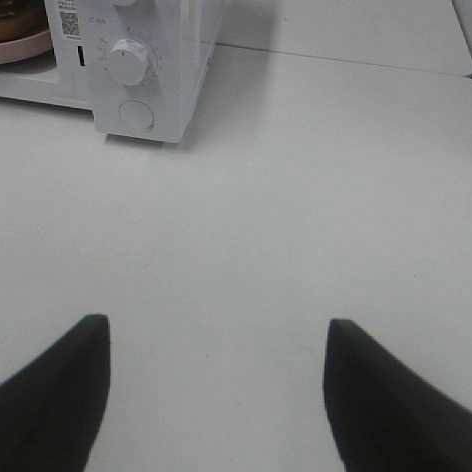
Query: Where would you grab the microwave @ column 127, row 60, its left or right side, to pull it out toward the nearest side edge of the image?
Result: left
Query: If the camera pans steadily, which direction, right or left, keeps the round button @ column 136, row 115 in view the longest?
Result: left
Query: Suppose another picture is butted against this photo's left edge. Is the microwave @ column 127, row 60 nearer that shared border than the opposite edge?
Result: yes
